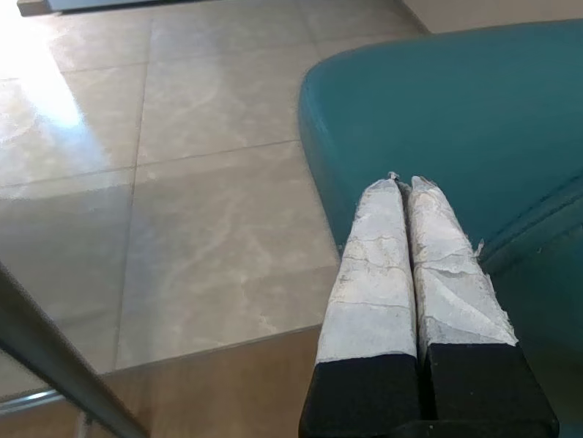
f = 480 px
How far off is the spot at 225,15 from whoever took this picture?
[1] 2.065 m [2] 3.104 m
[1]
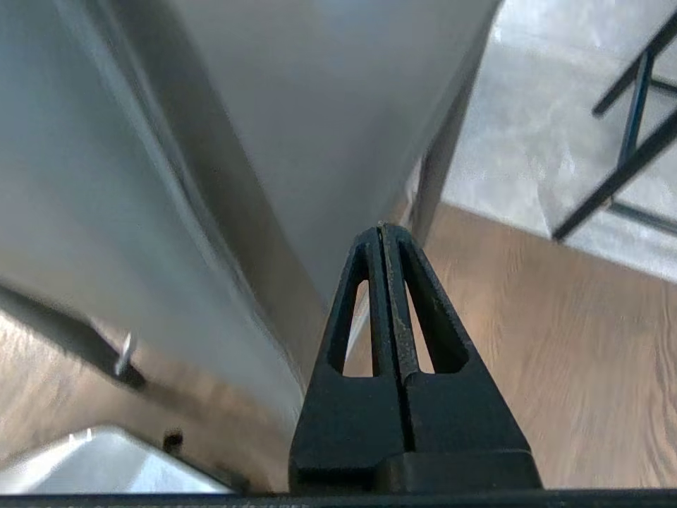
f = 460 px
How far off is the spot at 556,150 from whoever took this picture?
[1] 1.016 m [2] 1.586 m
[1]
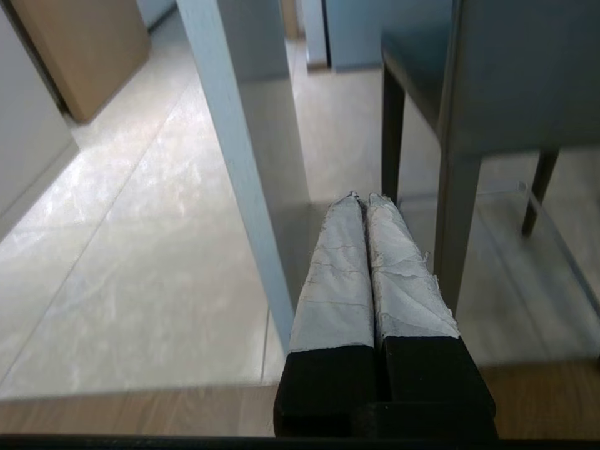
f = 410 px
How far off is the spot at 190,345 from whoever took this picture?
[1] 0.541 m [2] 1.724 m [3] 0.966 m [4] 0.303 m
[3]
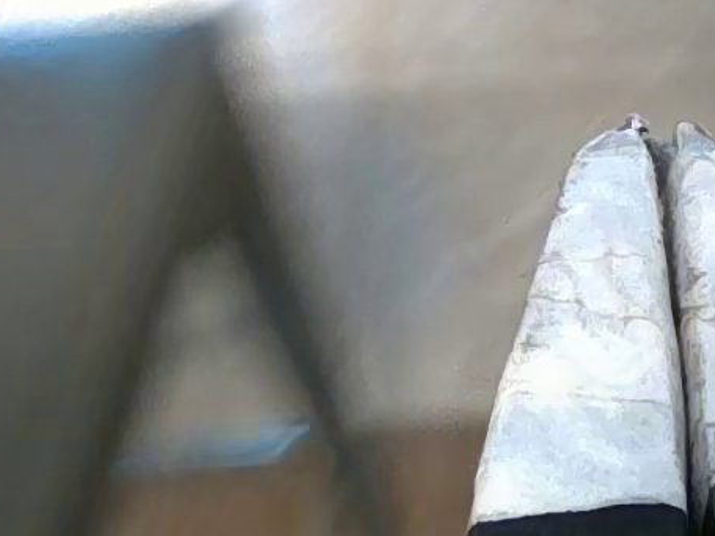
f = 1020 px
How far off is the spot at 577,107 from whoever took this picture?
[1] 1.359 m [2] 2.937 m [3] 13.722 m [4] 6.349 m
[1]
